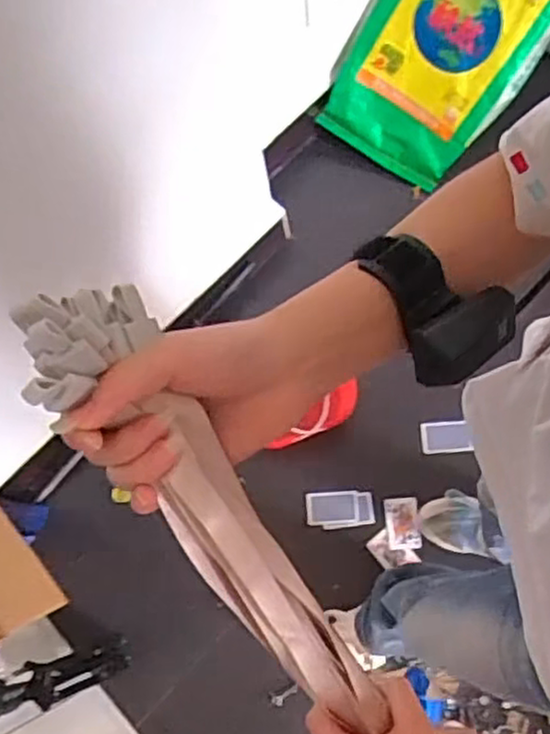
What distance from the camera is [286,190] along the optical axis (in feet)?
4.517

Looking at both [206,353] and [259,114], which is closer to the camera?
[206,353]

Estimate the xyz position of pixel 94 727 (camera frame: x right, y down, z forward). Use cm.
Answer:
(-28.4, 57.0, 114.8)

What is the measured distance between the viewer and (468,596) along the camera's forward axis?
758 mm

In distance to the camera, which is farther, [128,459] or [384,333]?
[384,333]

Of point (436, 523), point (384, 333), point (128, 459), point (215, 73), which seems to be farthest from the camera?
point (436, 523)

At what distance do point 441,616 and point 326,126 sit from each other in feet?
3.289

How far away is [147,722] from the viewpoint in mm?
1258

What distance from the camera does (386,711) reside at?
0.436 m

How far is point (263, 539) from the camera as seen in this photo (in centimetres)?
37.6

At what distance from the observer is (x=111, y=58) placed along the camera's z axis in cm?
99.6

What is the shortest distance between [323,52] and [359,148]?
21.3 centimetres

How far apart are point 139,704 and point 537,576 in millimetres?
964

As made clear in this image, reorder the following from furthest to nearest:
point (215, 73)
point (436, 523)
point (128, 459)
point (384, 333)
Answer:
point (436, 523)
point (215, 73)
point (384, 333)
point (128, 459)

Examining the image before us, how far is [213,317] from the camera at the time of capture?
1375mm

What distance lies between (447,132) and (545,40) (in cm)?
23.0

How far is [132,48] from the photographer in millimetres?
1005

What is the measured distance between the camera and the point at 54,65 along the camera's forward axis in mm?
954

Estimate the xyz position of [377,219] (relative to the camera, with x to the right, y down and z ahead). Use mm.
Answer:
(209, -299, 1450)

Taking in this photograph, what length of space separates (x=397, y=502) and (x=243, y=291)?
1.650ft

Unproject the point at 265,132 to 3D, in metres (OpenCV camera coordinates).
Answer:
(-0.015, -0.436, 1.352)

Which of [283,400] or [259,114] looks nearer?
[283,400]

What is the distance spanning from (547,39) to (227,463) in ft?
4.018
